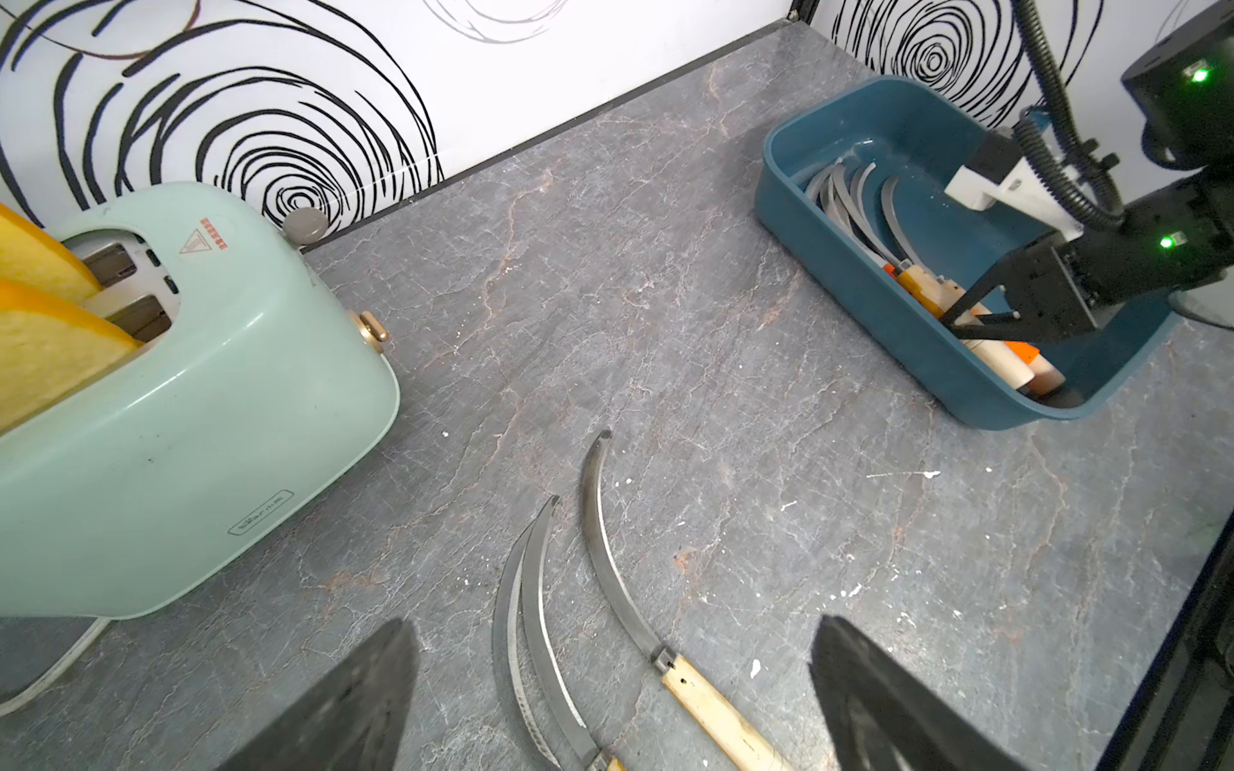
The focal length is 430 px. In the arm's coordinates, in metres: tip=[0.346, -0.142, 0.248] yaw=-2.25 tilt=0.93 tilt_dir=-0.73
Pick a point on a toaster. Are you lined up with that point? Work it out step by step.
Toaster: at (152, 475)
Going straight down, the gripper lands at: (591, 622)
Gap right in the image ≈ -0.222 m
Gap up in the image ≈ 0.064 m
Image right, in the arm's axes = (cos(yaw), sin(yaw)) = (cos(-2.25), sin(-2.25)) = (-0.628, -0.778)
Image up, in the arm's axes = (-sin(yaw), cos(yaw)) = (0.778, -0.628)
Move = gap right · image right + gap up · image up = -0.222 · (-0.628, -0.778) + 0.064 · (0.778, -0.628) = (0.189, 0.133) m
Target = tip + move = (0.346, -0.142) + (0.189, 0.133) = (0.535, -0.009) m
Distance to move = √(0.189² + 0.133²) = 0.231 m
Lined up (within 0.02 m)? 0.231 ≥ 0.02, so no
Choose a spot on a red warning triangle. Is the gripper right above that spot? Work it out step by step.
Red warning triangle: at (195, 245)
Going straight down, the gripper lands at: (591, 622)
Gap right in the image ≈ -0.212 m
Gap up in the image ≈ 0.166 m
Image right, in the arm's axes = (cos(yaw), sin(yaw)) = (cos(-2.25), sin(-2.25)) = (-0.628, -0.778)
Image up, in the arm's axes = (-sin(yaw), cos(yaw)) = (0.778, -0.628)
Move = gap right · image right + gap up · image up = -0.212 · (-0.628, -0.778) + 0.166 · (0.778, -0.628) = (0.262, 0.061) m
Target = tip + move = (0.346, -0.142) + (0.262, 0.061) = (0.608, -0.081) m
Distance to move = √(0.262² + 0.061²) = 0.269 m
Lined up (within 0.02 m)? 0.269 ≥ 0.02, so no
